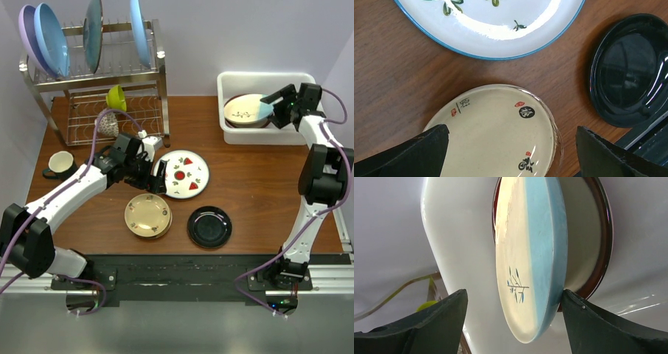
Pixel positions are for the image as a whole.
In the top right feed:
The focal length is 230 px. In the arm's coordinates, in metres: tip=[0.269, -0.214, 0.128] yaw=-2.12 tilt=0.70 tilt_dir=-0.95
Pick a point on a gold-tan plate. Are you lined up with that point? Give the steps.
Gold-tan plate: pixel (494, 153)
Spot straight below the gripper: (486, 98)
Error right in the picture ≈ 0.009 m
Error up in the picture ≈ -0.066 m
Picture right, in the arm's axes = (cos(yaw), sin(yaw)) = (cos(-2.12), sin(-2.12)) = (-0.522, -0.853)
Picture up, in the arm's axes = (-sin(yaw), cos(yaw)) = (0.853, -0.522)
Move = error right × picture right + error up × picture up = 0.009 × (-0.522, -0.853) + (-0.066) × (0.853, -0.522) = (-0.061, 0.027) m
Target = tip + move = (0.269, -0.214) + (-0.061, 0.027) = (0.208, -0.187) m
Distance to move = √((-0.061)² + 0.027²) = 0.067 m
Lined up (within 0.02 m)? 0.067 ≥ 0.02, so no
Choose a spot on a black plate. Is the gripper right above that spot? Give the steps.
Black plate: pixel (634, 68)
Spot straight below the gripper: (486, 98)
Error right in the picture ≈ 0.206 m
Error up in the picture ≈ 0.022 m
Picture right, in the arm's axes = (cos(yaw), sin(yaw)) = (cos(-2.12), sin(-2.12)) = (-0.522, -0.853)
Picture up, in the arm's axes = (-sin(yaw), cos(yaw)) = (0.853, -0.522)
Move = error right × picture right + error up × picture up = 0.206 × (-0.522, -0.853) + 0.022 × (0.853, -0.522) = (-0.089, -0.187) m
Target = tip + move = (0.269, -0.214) + (-0.089, -0.187) = (0.180, -0.401) m
Distance to move = √((-0.089)² + (-0.187)²) = 0.207 m
Lined up (within 0.02 m)? 0.207 ≥ 0.02, so no
